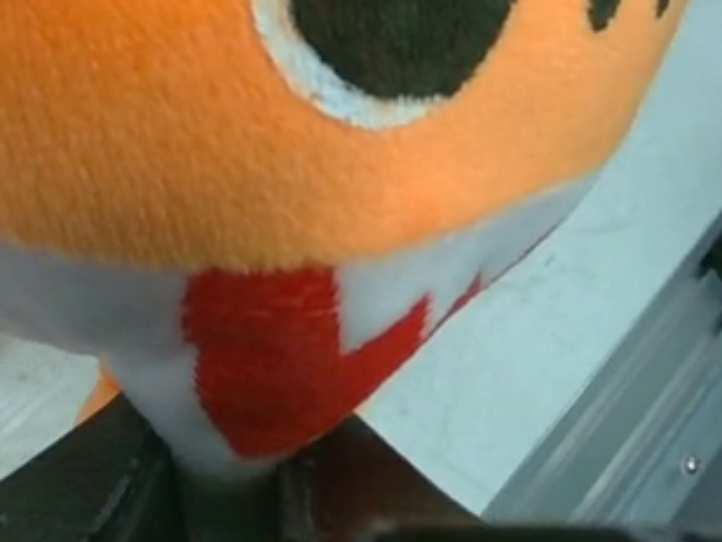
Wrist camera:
What's the distance to point 629,343 from the camera position? A rough figure will do.

about 44 centimetres

Looking at this photo, what's the depth of point 462,71? A rough figure will do.

about 7 centimetres

Estimate the real-world distance between point 629,343 and point 387,242. A rough figure will do.

about 39 centimetres

